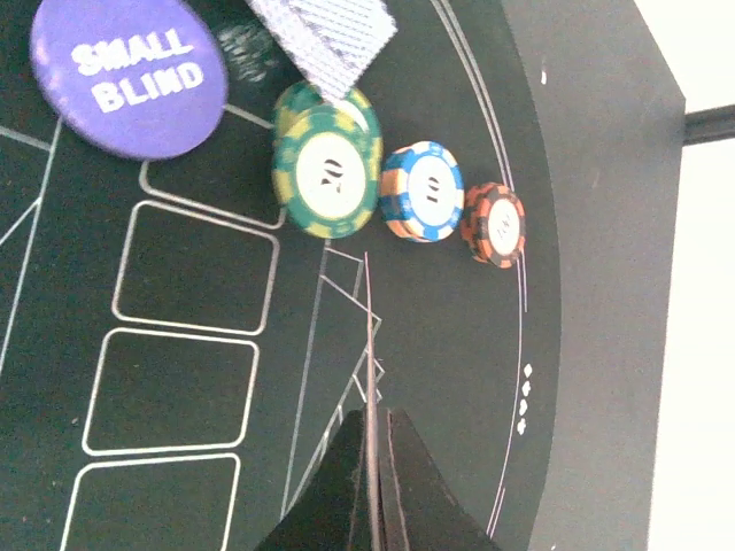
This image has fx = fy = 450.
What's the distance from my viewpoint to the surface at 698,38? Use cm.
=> 41.4cm
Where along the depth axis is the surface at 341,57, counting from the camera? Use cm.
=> 15.6cm
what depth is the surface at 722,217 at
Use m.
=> 0.486m
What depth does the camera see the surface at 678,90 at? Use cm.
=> 47.5cm
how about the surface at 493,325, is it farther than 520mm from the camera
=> Nope
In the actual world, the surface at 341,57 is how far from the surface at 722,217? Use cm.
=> 52.0cm
